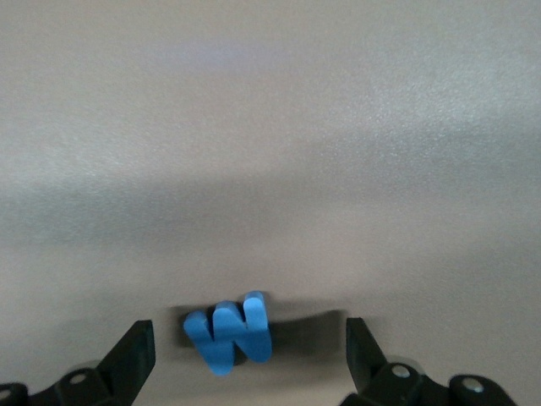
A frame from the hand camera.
Query: Give me the range from the camera to the spot at pixel x=65, y=150. [centimetres]
Result: about 15.1 cm
Query: Checking: how far is the spot at pixel x=65, y=150 from the spot at pixel x=506, y=309 (centimetres)?
Result: about 22.0 cm
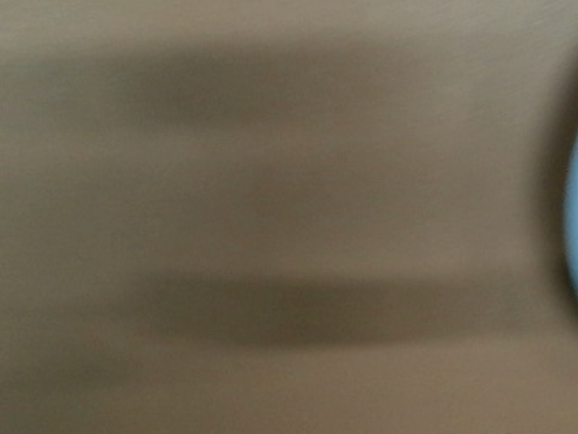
Query: Give me the range from the camera to the spot at pixel x=481, y=250. [centimetres]
Result: about 23.6 cm
Query: Checking: how far is the spot at pixel x=10, y=73 from the spot at pixel x=474, y=233 (centimetres)?
Result: about 19.5 cm
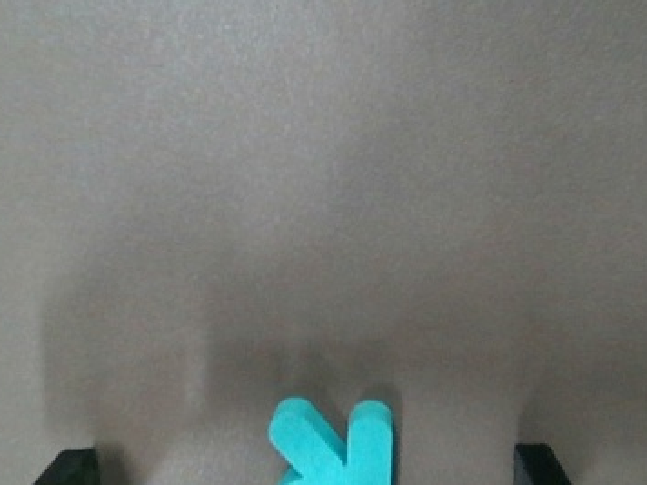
Query: Give me the range from the camera to the spot at pixel x=215, y=77. [centimetres]
Result: about 14.5 cm
Query: Checking: how far is the spot at pixel x=22, y=316 from the spot at pixel x=477, y=24 (centimetres)?
Result: about 11.5 cm
